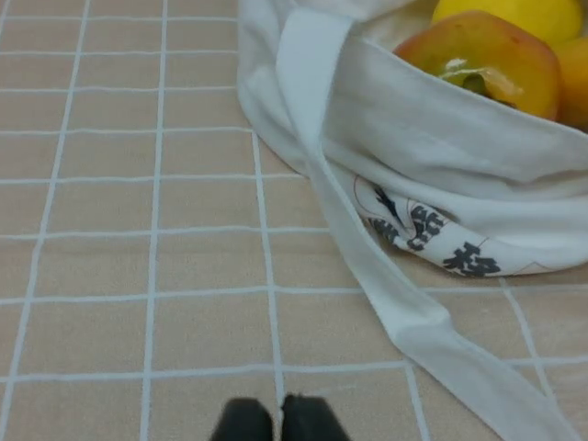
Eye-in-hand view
Q: the depth at pixel (140,322) (millimeters)? A rough figure will do. Use a full sentence.
A: The camera is separated from pixel (140,322) by 316 millimeters.
Q: Could you figure out which of pixel (259,107) and pixel (399,302) is farther away? Use a full sentence.
A: Of pixel (259,107) and pixel (399,302), the more distant from the viewpoint is pixel (259,107).
Q: Guess how far pixel (166,268) is from the lens. In millimeters, please. A rough figure will do. Use a full sentence.
A: In camera coordinates, pixel (166,268) has a depth of 340 millimeters.
